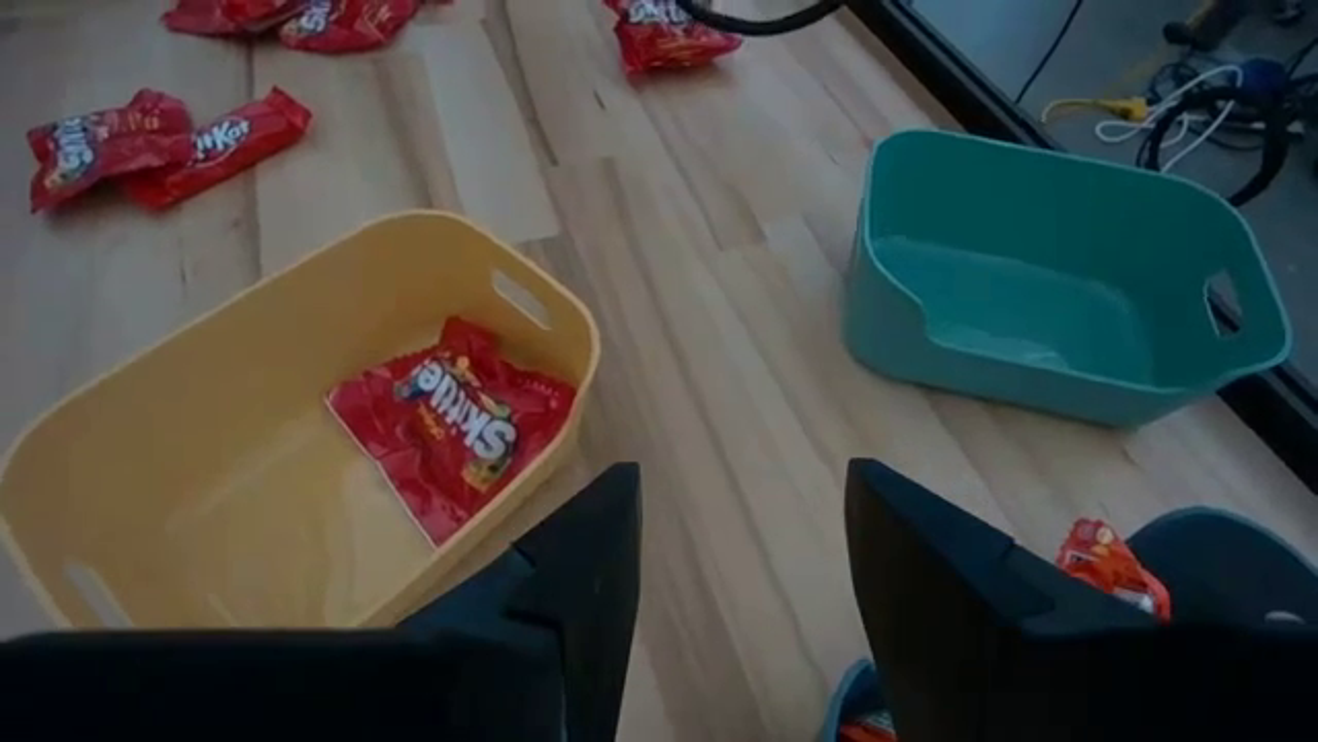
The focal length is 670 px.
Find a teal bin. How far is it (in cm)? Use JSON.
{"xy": [1041, 279], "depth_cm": 32.3}
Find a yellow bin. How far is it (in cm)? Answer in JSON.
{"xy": [206, 485], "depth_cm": 23.6}
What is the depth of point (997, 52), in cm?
189.2
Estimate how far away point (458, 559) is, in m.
0.219
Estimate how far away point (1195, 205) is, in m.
0.279
